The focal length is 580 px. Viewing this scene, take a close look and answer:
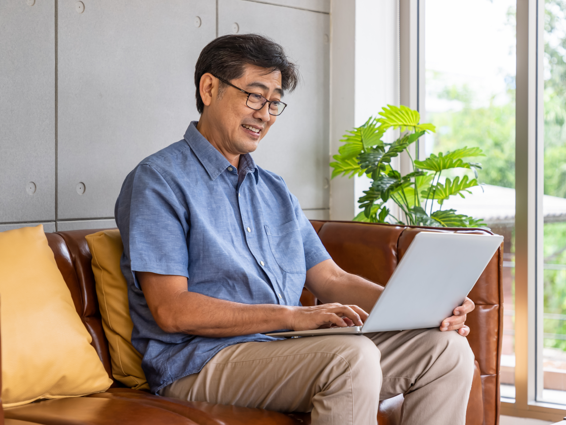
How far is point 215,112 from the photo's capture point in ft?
5.97

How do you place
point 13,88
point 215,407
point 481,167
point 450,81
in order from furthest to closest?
point 450,81, point 481,167, point 13,88, point 215,407

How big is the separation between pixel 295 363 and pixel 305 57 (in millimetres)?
2061

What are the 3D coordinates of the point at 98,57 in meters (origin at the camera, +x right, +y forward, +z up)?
(-0.73, 2.33, 0.62)

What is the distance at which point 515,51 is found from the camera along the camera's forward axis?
2.82 m

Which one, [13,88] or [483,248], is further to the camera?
[13,88]

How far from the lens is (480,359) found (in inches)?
74.3

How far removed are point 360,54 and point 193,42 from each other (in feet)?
3.09

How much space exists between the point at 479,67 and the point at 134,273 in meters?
2.20

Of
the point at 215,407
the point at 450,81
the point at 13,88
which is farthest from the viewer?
the point at 450,81

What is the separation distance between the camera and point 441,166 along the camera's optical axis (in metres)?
2.60

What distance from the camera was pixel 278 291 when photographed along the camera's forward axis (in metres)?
1.72

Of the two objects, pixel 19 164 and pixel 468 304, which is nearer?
pixel 468 304

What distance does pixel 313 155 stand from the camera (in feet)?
10.3

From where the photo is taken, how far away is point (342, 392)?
131 centimetres

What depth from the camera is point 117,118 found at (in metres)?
2.41

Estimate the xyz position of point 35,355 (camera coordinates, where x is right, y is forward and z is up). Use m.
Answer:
(-0.60, 1.42, -0.35)

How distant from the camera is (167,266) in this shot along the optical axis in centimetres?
151

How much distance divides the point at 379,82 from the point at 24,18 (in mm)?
1823

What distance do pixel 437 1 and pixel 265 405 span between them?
2564mm

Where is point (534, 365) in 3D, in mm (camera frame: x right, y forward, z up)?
(1212, 2753, -738)

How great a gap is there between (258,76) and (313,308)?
30.0 inches
